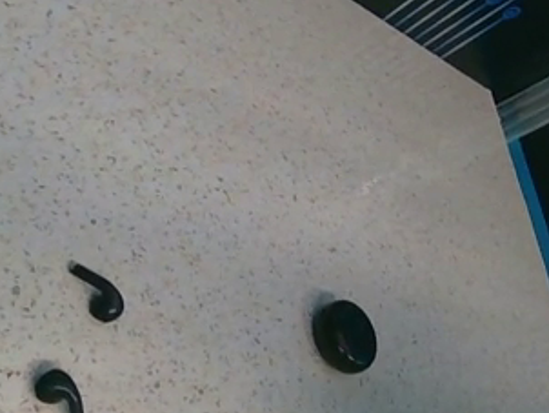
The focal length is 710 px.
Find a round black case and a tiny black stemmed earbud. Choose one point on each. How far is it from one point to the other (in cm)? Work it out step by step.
Round black case: at (344, 335), depth ≈ 45.1 cm
Tiny black stemmed earbud: at (60, 397), depth ≈ 30.8 cm
Gap in the image plane ≈ 14.8 cm
Depth gap = 45.1 - 30.8 = 14.3 cm
Total distance = √(gap in the image plane² + depth gap²) = √(14.8² + 14.3²) = 20.6 cm
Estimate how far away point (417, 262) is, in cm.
58.9
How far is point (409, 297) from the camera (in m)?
0.56
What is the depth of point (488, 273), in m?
0.68
